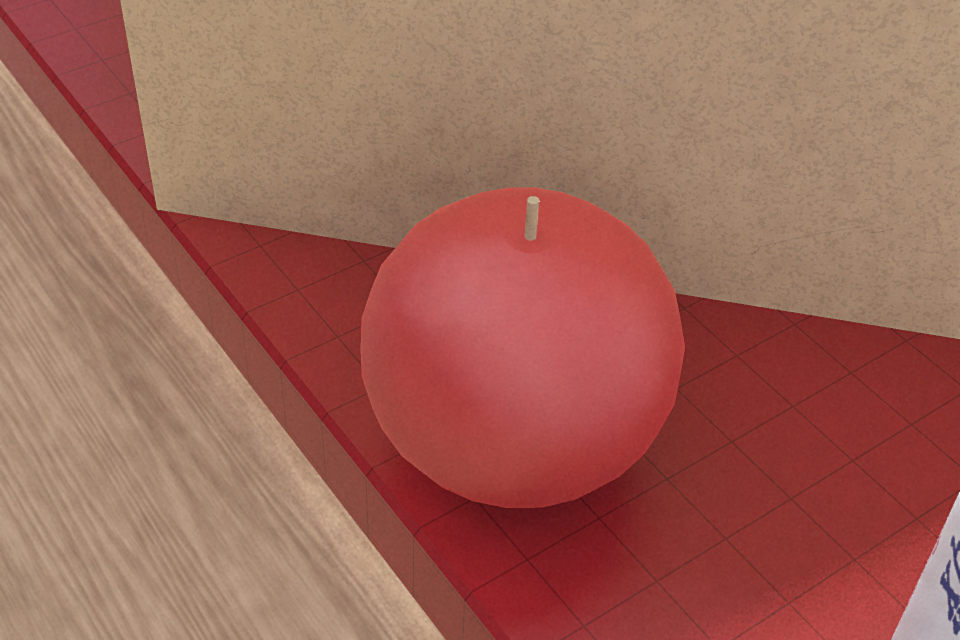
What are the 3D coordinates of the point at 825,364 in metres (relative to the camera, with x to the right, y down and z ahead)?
(0.091, 0.012, 0.365)

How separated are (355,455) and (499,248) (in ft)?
0.251

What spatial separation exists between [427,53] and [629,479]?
0.116 m

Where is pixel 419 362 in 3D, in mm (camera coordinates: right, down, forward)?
(-13, 9, 290)

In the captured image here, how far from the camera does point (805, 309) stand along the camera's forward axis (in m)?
0.377

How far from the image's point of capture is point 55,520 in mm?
1205

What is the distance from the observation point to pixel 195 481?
1240mm

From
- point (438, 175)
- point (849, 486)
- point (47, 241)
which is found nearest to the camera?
point (849, 486)

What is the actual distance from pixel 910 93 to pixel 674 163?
2.36 inches

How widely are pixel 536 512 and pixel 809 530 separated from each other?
65 millimetres

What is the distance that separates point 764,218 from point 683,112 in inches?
1.53

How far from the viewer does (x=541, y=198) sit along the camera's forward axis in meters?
0.306

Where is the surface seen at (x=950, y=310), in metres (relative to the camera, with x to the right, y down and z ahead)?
(0.125, -0.003, 0.367)

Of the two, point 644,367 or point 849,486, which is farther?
point 849,486

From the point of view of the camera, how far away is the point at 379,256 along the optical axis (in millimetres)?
389

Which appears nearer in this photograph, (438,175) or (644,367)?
(644,367)

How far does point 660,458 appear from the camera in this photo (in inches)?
13.43

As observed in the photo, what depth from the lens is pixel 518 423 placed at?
0.285 metres

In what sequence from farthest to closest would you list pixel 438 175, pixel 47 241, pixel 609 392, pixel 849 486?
pixel 47 241 > pixel 438 175 > pixel 849 486 > pixel 609 392

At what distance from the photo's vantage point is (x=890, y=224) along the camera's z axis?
351mm

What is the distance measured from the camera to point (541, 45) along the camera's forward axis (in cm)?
33.4
